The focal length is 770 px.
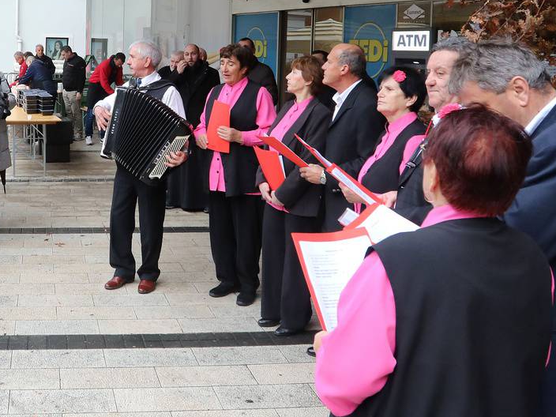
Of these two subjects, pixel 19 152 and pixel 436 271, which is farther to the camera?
pixel 19 152

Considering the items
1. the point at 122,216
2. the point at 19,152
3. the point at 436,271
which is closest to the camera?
the point at 436,271

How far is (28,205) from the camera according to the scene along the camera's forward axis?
358 inches

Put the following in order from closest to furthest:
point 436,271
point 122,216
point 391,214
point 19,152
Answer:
point 436,271 → point 391,214 → point 122,216 → point 19,152

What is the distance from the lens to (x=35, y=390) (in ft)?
13.8

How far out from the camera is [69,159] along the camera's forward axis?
12.8 m

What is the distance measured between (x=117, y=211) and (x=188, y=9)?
281 inches

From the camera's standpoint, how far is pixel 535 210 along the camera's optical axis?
2.23 meters

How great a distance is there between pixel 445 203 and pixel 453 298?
23 cm

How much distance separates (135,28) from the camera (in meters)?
15.8

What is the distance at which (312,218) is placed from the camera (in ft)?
16.9

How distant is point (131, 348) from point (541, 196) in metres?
3.26

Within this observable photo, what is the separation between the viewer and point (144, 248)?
6.13m

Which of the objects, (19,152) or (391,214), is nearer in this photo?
(391,214)

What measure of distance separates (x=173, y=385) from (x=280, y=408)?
1.99 feet

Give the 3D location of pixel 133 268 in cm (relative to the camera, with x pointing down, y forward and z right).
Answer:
(47, 620, -118)

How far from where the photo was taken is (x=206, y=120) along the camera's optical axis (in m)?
5.72

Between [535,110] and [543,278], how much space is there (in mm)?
709

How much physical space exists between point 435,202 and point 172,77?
7.25 m

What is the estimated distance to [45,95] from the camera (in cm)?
1218

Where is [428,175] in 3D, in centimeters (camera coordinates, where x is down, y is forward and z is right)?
(-8, 187, 33)

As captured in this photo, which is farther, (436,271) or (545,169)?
(545,169)

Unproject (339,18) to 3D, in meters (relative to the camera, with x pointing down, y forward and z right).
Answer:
(-2.10, 8.50, 0.66)
